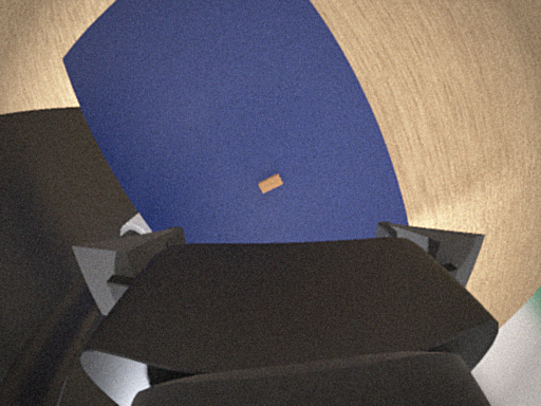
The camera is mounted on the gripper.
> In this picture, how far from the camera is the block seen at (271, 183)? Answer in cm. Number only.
40.6
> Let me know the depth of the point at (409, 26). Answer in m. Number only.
0.769
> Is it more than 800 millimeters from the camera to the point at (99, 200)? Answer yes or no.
No.
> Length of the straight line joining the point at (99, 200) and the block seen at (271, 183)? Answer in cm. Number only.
56.2
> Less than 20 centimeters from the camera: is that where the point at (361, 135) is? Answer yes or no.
No.
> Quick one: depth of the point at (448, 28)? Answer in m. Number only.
0.729
